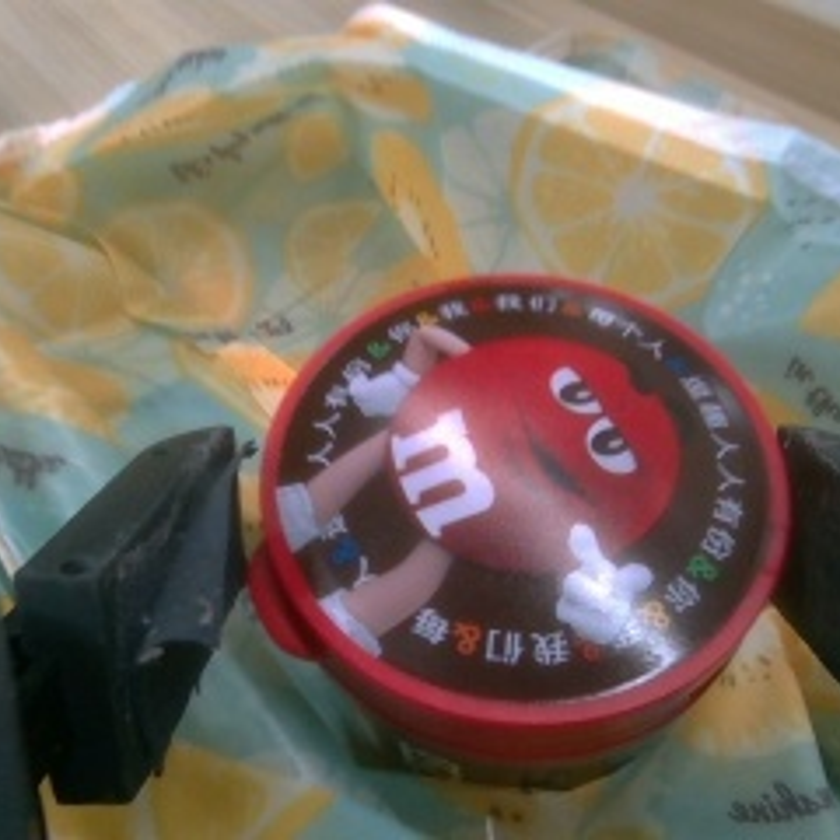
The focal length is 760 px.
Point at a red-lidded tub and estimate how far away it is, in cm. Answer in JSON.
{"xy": [519, 561], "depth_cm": 7.7}
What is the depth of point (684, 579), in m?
0.077
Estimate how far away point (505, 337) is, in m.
0.095
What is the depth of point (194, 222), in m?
0.205
